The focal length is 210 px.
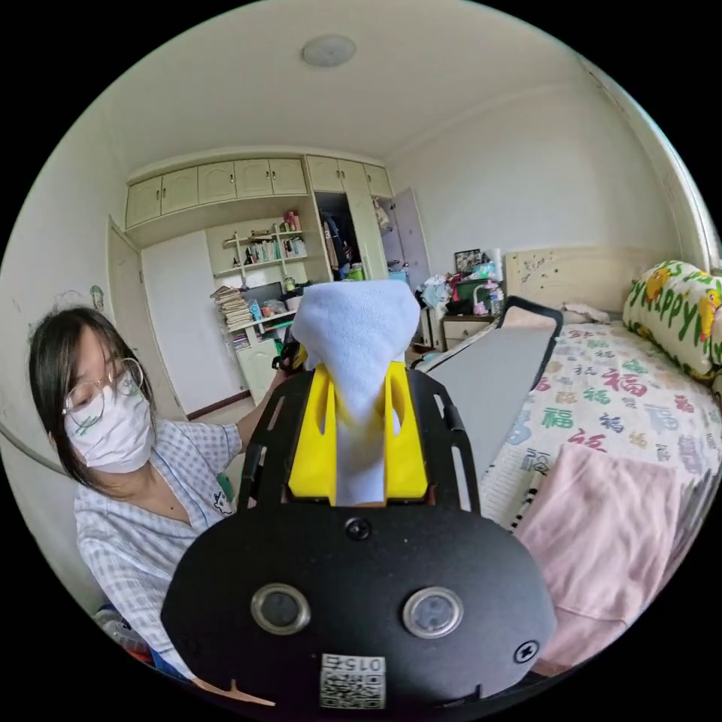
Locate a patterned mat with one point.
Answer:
(616, 408)

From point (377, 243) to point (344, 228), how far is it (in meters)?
0.536

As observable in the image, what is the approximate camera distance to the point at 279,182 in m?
2.006

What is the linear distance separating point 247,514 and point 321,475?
0.086 feet

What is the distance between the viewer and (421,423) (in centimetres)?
7.9

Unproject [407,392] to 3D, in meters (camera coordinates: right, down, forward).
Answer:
(0.021, 0.013, 0.093)

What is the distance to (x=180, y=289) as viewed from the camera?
211.2 cm

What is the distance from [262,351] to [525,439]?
8.145 feet

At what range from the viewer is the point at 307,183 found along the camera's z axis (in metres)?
2.152

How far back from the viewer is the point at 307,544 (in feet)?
0.130

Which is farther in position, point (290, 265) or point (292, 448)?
point (290, 265)

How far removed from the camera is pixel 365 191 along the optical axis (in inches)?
100.31

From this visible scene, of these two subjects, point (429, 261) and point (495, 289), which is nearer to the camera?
point (495, 289)

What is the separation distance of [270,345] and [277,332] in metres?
0.324

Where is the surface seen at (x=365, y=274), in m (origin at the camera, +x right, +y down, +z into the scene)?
(0.074, -1.252, 2.803)

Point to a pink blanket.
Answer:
[602,528]

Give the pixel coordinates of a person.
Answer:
(126, 466)

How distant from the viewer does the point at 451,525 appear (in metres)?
0.043

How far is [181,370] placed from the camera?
2.277m

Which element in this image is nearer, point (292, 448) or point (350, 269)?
point (292, 448)

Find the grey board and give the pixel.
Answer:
(487, 383)
